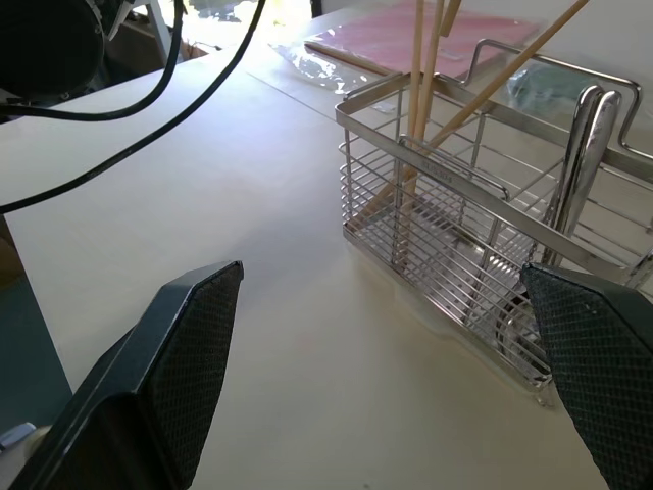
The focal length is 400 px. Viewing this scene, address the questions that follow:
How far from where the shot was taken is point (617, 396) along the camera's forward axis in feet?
0.219

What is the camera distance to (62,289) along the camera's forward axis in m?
0.368

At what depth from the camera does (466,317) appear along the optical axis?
0.292m

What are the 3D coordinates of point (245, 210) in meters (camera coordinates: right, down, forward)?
(-0.080, -0.036, 0.427)

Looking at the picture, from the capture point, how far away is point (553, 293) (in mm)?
88

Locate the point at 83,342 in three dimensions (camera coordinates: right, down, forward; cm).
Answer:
(-19.4, 8.0, 32.6)

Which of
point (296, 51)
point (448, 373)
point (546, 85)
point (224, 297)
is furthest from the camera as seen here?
point (296, 51)

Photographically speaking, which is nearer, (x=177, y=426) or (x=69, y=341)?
(x=177, y=426)

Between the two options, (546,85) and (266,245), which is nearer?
(266,245)

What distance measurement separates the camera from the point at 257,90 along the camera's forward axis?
62.7 cm

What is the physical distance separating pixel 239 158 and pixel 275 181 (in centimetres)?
7.2

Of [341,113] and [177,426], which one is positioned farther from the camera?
[341,113]

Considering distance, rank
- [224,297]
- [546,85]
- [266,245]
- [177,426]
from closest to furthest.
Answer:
[177,426]
[224,297]
[266,245]
[546,85]

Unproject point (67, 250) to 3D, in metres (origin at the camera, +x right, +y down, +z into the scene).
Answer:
(-0.256, 0.006, 0.404)

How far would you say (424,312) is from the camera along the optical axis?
1.050 feet

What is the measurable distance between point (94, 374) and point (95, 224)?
425mm

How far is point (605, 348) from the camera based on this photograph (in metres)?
0.069

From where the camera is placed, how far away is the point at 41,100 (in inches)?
7.61

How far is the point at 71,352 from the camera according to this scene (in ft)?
1.047

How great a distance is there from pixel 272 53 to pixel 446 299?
0.601 metres

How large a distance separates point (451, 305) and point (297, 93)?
433 millimetres

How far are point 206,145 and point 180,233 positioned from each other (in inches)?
6.55

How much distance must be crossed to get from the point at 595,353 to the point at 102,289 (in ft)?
1.262
